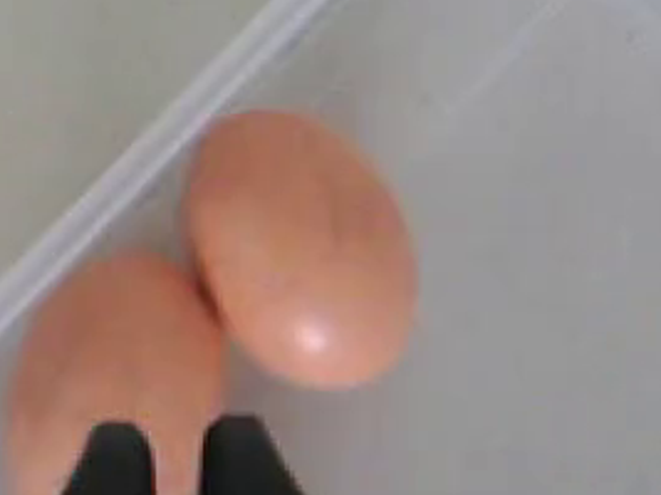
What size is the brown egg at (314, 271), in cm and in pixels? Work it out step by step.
True size ≈ 5.9 cm
Endpoints: (235, 114), (368, 379)
Size in the image = √((368 - 235)² + (379 - 114)²) = 297 px
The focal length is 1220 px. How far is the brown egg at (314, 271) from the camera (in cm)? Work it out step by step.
Depth = focal length × true size / size in the image = 1220 × 5.9 / 297 = 24.2 cm
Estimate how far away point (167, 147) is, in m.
0.28
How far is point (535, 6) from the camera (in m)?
0.28
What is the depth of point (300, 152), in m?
0.24
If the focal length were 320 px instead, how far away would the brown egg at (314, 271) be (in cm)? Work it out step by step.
Depth = focal length × true size / size in the image = 320 × 5.9 / 297 = 6.4 cm
